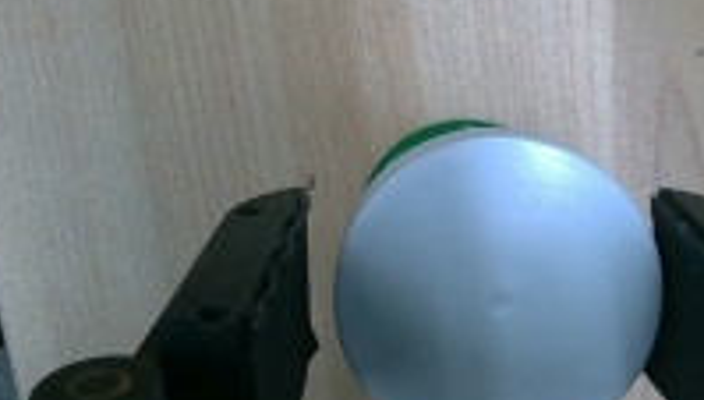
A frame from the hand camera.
pixel (x=270, y=316) camera range ... 7.8 centimeters
sensor-to-flat silver-grey cap at (x=497, y=292) distance ... 8.4 centimeters
camera depth of pixel (x=684, y=224) ... 8.7 centimeters
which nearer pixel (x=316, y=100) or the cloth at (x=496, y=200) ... Can't see any cloth
